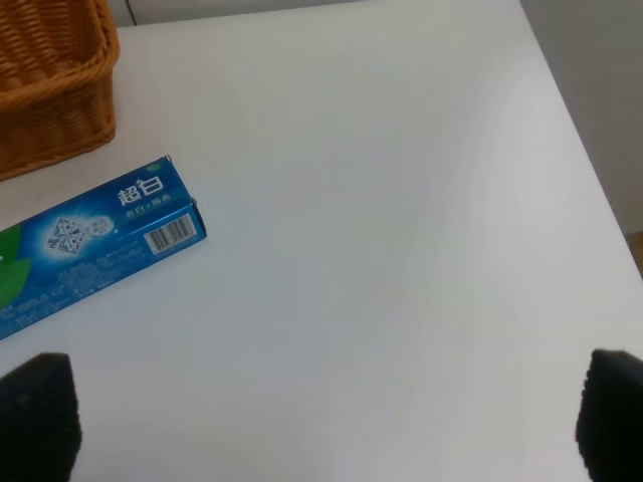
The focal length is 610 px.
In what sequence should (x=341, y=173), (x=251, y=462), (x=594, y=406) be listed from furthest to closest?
1. (x=341, y=173)
2. (x=251, y=462)
3. (x=594, y=406)

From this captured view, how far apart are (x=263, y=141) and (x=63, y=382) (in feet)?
1.47

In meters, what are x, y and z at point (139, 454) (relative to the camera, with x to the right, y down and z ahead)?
(-0.113, 0.131, 0.379)

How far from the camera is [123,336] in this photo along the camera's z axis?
42.9 cm

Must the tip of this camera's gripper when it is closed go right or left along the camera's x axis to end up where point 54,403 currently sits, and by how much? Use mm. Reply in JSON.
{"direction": "left", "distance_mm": 49}

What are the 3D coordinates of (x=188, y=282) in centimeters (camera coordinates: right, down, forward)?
(-10.0, 3.0, 45.5)

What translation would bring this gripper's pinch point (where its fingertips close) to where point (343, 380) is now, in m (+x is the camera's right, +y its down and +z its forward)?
(0.010, 0.061, 0.283)

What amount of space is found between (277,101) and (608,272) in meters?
0.32

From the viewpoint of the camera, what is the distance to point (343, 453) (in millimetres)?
374

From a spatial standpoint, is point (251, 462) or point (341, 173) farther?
point (341, 173)

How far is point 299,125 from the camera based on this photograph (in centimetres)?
55.5

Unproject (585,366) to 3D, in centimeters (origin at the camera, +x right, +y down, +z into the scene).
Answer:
(17.1, 8.1, 40.4)

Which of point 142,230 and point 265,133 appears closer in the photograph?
point 142,230

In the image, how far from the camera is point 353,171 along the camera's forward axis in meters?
0.52

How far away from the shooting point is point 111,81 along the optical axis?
0.50 meters

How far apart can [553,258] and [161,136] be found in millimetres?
347

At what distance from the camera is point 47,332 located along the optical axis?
1.420 feet

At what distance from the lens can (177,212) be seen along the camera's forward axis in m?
0.44

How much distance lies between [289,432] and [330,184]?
8.31 inches

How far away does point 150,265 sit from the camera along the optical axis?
462mm

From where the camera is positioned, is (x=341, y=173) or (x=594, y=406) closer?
(x=594, y=406)

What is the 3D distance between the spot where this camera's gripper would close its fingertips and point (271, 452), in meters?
0.28

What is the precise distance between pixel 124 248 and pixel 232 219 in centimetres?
9.1

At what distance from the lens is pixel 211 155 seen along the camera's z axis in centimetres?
53.5

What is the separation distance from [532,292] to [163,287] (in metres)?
0.27

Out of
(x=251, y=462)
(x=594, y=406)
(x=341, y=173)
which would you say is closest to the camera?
(x=594, y=406)

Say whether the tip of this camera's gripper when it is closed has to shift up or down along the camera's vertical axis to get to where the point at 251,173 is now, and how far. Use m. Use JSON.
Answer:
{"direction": "up", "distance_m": 0.088}
